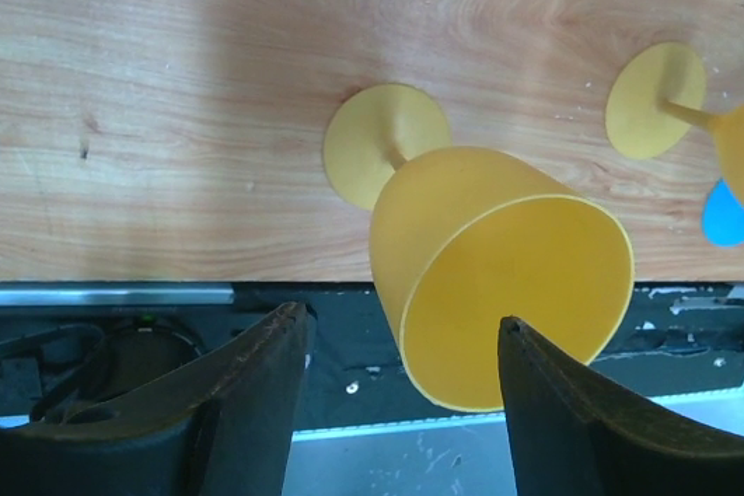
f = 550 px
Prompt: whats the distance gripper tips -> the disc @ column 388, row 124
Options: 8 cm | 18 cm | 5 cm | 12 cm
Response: 18 cm

